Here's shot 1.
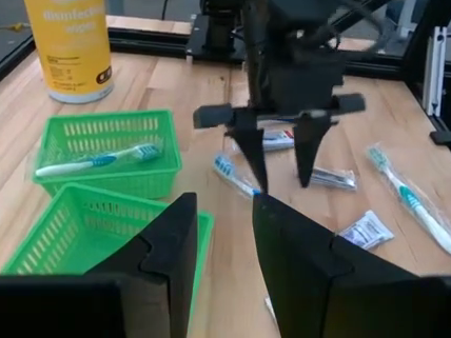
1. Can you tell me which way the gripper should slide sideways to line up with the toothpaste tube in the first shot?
right
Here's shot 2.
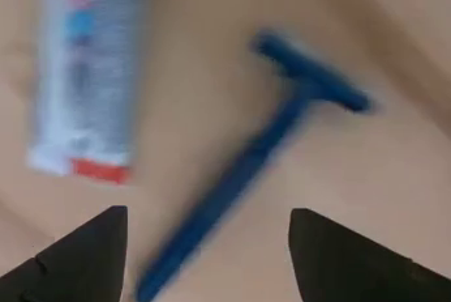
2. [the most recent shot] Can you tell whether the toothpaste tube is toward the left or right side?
left
